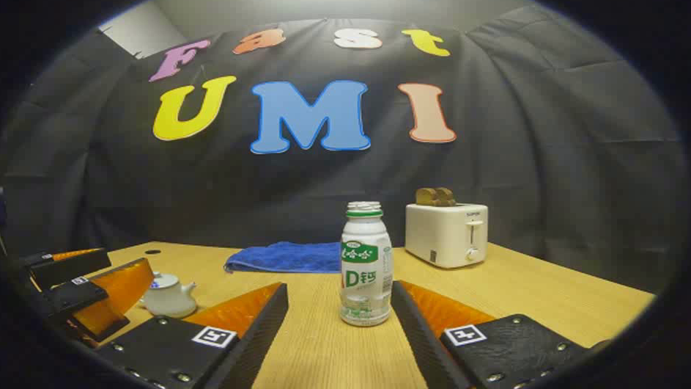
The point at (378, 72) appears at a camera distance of 0.64 meters.
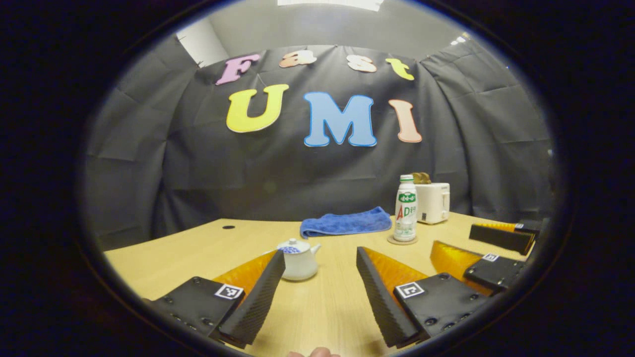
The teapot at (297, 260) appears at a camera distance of 0.24 meters.
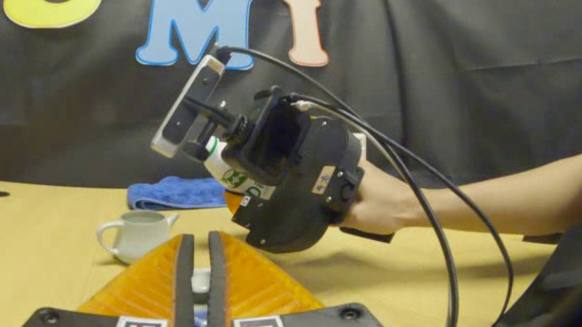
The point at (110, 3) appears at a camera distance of 0.60 meters.
